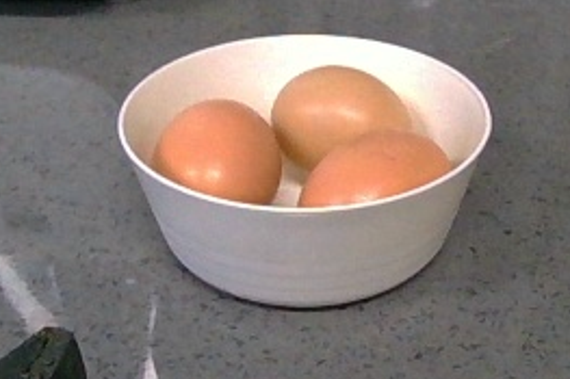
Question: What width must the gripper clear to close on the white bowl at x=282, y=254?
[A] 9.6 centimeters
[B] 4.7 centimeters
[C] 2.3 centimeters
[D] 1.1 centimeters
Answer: A

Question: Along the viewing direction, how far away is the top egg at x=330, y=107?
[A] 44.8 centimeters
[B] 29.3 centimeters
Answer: B

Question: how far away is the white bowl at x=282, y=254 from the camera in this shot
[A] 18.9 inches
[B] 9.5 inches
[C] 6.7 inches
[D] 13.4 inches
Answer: B

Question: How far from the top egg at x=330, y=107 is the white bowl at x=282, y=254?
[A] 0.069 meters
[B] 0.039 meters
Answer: A

